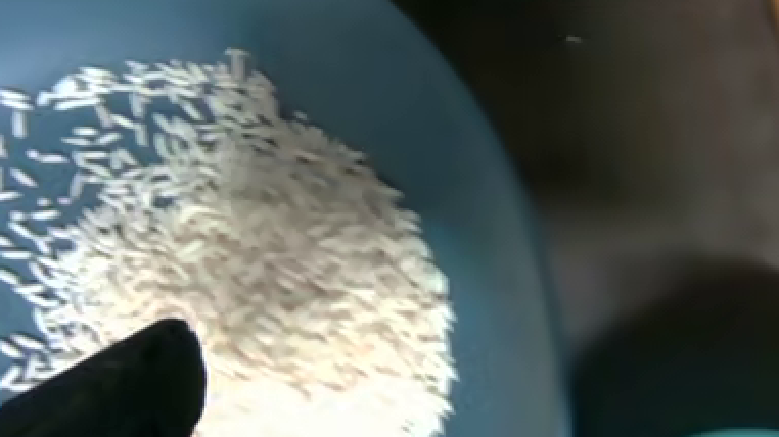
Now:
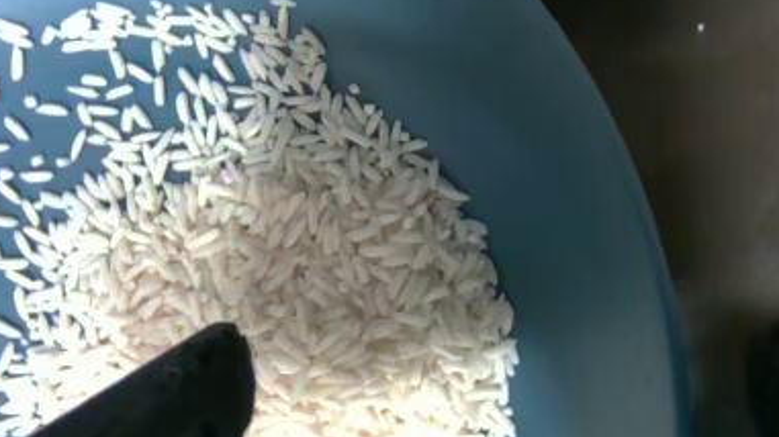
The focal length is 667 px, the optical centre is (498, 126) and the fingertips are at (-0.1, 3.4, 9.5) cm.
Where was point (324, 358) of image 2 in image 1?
[296, 329]
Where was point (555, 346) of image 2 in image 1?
[477, 298]
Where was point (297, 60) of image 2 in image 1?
[252, 97]
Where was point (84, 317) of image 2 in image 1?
[96, 324]
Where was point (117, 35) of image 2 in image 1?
[100, 92]
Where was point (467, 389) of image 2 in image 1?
[413, 343]
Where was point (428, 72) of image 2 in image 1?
[350, 92]
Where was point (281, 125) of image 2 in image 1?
[243, 151]
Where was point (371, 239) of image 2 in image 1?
[326, 234]
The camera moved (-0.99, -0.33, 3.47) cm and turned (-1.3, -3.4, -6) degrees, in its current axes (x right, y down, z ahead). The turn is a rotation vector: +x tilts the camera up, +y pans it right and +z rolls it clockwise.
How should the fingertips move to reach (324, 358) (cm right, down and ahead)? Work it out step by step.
In image 1: (296, 329)
Lens distortion: small
Corrected for the turn = (296, 329) rotated by (1.3, 3.4, 6) degrees = (321, 290)
Disparity in y = 290 - 358 = -68 px
Pixels from centre = 290 - 126 = 164 px
Depth = (focal length * move down - pixels from centre * move ahead) / disparity = (667 * (-0.33) - 164 * 3.47) / (-68) = (-220.11 - 569.08) / (-68) = -789.19 / (-68) = 11.6 cm
Right of the camera = (x - centre x) * depth / focal length = (324 - 498) * 11.6 / 667 = -3.0 cm
Down from the camera = (y - centre y) * depth / focal length = (358 - 126) * 11.6 / 667 = 4.0 cm
From the fingertips = (right, down, depth) - fingertips = (-3.0, 4.0, 11.6) - (-0.1, 3.4, 9.5) = (-2.9, 0.6, 2.1) cm
Between the fingers? no
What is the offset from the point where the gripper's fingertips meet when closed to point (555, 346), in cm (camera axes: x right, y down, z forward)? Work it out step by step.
In image 1: (477, 298)
Lens distortion: small
Corrected for the turn = (477, 298) rotated by (1.3, 3.4, 6) degrees = (500, 281)
Disparity in y = 281 - 346 = -65 px
Pixels from centre = 281 - 126 = 155 px
Depth = (focal length * move down - pixels from centre * move ahead) / disparity = (667 * (-0.33) - 155 * 3.47) / (-65) = (-220.11 - 537.85) / (-65) = -757.96 / (-65) = 11.7 cm
Right of the camera = (x - centre x) * depth / focal length = (555 - 498) * 11.7 / 667 = 1.0 cm
Down from the camera = (y - centre y) * depth / focal length = (346 - 126) * 11.7 / 667 = 3.9 cm
From the fingertips = (right, down, depth) - fingertips = (1.0, 3.9, 11.7) - (-0.1, 3.4, 9.5) = (1.1, 0.5, 2.2) cm
Between the fingers? no
